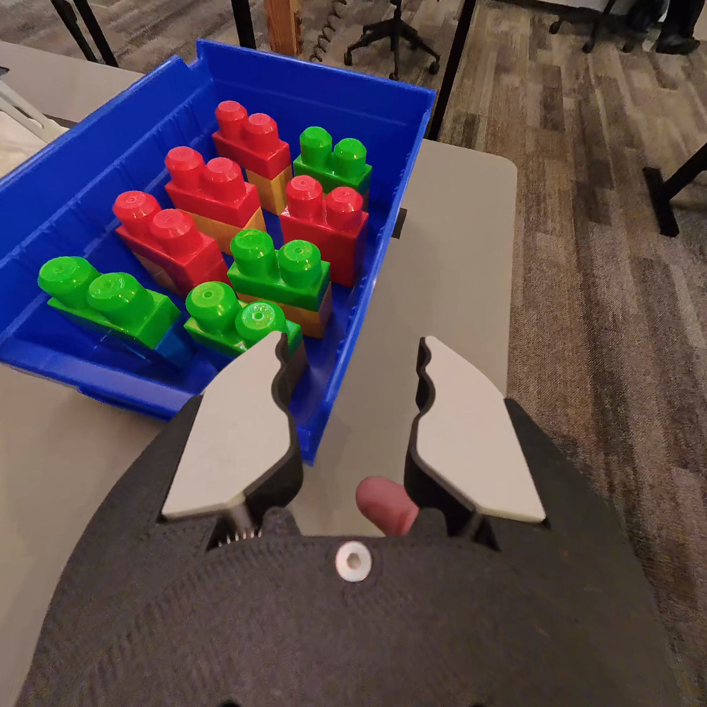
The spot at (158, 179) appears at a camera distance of 24.8 cm.
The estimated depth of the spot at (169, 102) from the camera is 24.2 cm.
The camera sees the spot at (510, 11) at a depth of 281.3 cm.
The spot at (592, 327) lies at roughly 121.3 cm from the camera.
